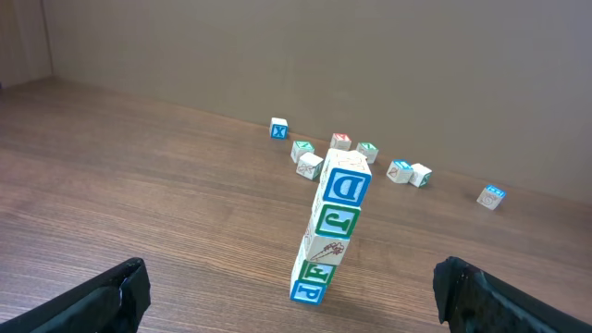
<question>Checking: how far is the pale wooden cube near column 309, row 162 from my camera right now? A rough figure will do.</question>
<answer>Its depth is about 47cm.</answer>
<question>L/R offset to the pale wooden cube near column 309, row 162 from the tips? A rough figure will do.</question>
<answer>Best guess: 2cm right.</answer>
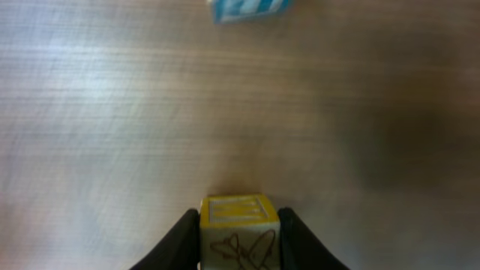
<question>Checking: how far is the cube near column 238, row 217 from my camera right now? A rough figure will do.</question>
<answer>Its depth is about 9cm.</answer>
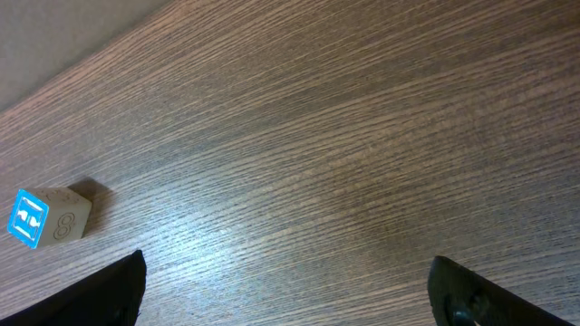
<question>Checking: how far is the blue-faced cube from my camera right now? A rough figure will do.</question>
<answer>Its depth is about 18cm.</answer>
